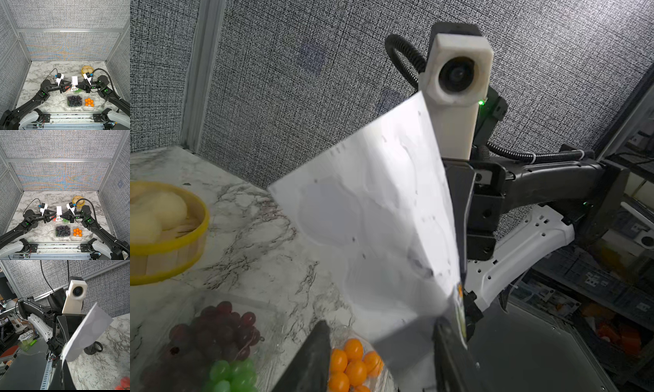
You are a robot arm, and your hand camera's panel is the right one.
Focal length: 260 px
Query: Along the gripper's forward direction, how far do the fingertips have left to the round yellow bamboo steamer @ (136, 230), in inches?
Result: 8.7
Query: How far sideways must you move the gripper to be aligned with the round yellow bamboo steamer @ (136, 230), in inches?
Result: 12.8 to the left
